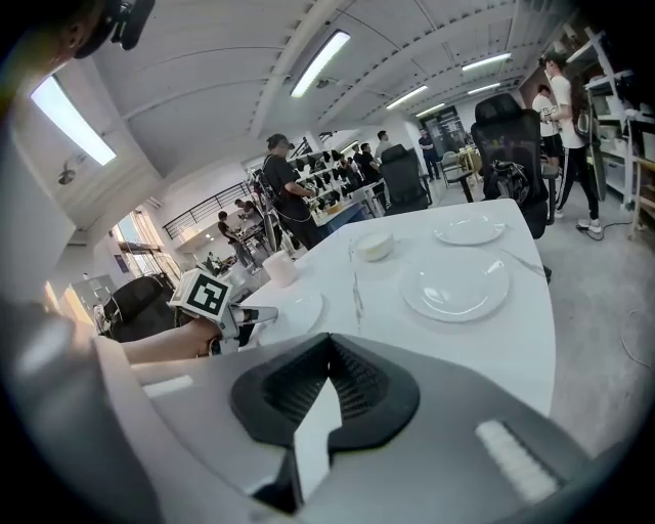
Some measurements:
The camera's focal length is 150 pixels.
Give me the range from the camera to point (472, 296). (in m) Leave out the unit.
0.150

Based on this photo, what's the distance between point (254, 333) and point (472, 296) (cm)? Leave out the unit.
41.1

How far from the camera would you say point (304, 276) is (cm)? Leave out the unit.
47.2

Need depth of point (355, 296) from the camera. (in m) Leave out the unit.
0.279

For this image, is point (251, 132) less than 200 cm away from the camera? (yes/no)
no

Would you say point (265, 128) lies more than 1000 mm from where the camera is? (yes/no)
yes

